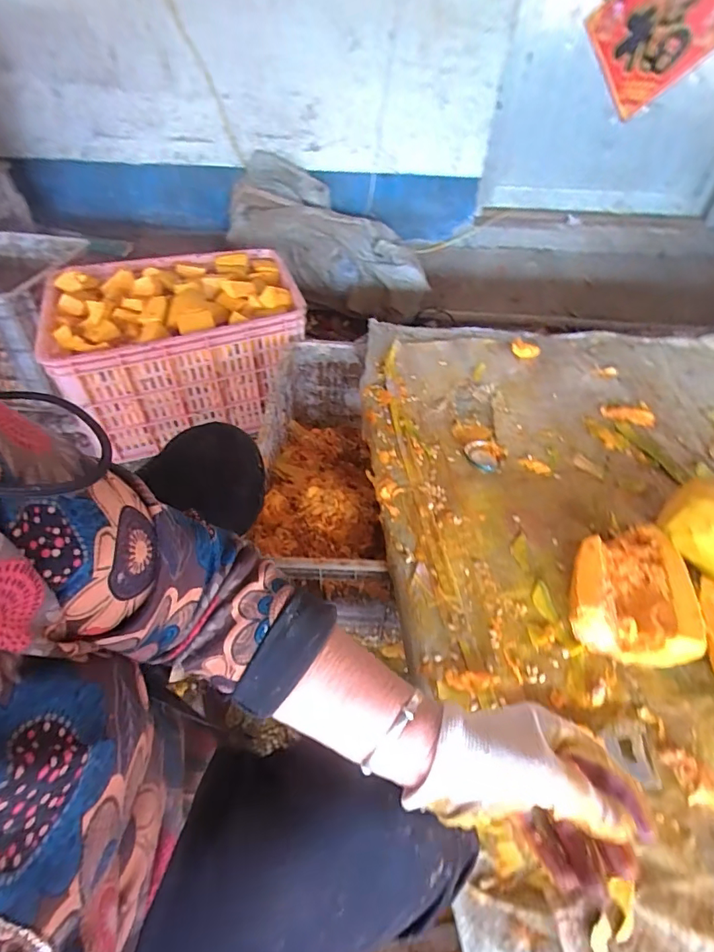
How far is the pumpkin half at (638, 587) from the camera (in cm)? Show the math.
Edges: (640, 525), (640, 667)
Real span ≈ 17.3 cm
Span in pixels = 667 − 525 = 142 px
Focal length ≈ 470 px
Distance = focal length × real span ÷ span in pixels = 470 × 17.3 ÷ 142 = 57.3 cm
